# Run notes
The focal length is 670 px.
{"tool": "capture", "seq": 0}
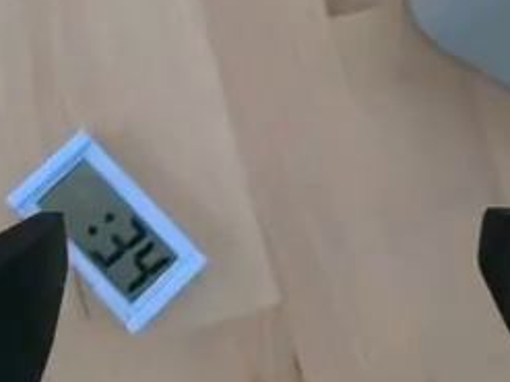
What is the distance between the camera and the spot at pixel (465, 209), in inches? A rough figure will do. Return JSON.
{"value_in": 10}
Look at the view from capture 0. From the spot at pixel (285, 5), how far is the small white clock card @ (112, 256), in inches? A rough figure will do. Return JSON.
{"value_in": 4}
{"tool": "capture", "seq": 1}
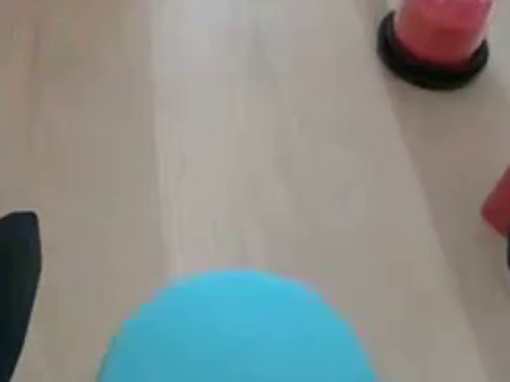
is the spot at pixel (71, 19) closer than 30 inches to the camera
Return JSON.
{"value": true}
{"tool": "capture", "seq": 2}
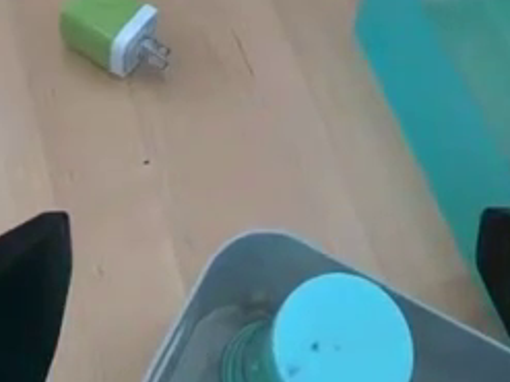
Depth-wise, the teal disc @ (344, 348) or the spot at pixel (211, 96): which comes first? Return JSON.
{"value": "teal disc @ (344, 348)"}
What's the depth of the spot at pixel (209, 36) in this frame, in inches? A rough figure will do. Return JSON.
{"value_in": 14}
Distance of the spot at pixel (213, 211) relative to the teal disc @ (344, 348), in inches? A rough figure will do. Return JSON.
{"value_in": 5}
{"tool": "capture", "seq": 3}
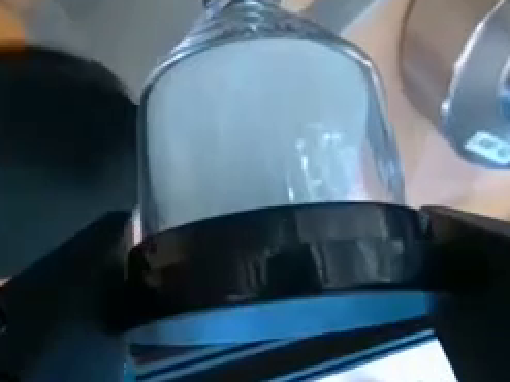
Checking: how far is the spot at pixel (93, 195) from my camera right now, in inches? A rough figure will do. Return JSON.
{"value_in": 4}
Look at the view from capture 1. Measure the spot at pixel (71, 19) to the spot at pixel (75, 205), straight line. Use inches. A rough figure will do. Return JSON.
{"value_in": 4}
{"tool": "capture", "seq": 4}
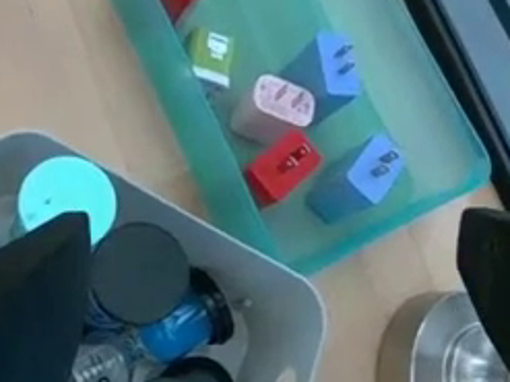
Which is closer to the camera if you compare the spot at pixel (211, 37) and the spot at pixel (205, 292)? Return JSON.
{"value": "spot at pixel (205, 292)"}
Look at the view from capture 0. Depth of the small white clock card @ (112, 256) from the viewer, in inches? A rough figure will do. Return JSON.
{"value_in": 9}
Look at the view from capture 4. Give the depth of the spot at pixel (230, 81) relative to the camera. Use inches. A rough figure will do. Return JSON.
{"value_in": 19}
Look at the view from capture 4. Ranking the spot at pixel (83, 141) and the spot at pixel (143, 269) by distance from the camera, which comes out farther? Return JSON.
{"value": "spot at pixel (83, 141)"}
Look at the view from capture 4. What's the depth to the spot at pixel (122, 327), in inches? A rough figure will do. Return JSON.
{"value_in": 12}
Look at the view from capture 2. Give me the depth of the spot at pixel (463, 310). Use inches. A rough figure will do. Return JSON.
{"value_in": 13}
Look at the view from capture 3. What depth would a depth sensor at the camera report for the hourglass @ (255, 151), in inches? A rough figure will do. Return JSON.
{"value_in": 3}
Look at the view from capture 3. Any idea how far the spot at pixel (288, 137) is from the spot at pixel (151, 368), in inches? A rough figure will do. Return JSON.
{"value_in": 11}
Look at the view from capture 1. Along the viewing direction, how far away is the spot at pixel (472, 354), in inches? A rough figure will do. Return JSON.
{"value_in": 9}
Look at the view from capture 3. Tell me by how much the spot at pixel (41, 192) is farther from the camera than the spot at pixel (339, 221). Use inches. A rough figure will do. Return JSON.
{"value_in": 1}
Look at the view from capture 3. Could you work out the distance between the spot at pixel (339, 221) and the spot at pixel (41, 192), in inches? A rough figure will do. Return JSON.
{"value_in": 2}
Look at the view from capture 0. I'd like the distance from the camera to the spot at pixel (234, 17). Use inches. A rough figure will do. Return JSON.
{"value_in": 10}
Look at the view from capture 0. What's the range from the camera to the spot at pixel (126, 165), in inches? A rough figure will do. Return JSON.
{"value_in": 9}
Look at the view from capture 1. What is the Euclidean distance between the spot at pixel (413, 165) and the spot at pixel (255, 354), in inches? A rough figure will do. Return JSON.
{"value_in": 6}
